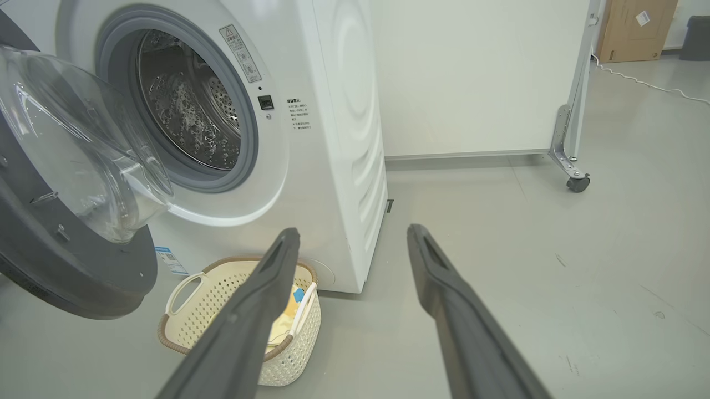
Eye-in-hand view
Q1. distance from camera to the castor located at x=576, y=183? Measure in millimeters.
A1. 875

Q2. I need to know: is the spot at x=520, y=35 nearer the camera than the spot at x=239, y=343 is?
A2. No

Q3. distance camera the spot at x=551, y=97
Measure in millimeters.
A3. 922

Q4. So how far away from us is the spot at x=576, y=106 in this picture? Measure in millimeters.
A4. 932

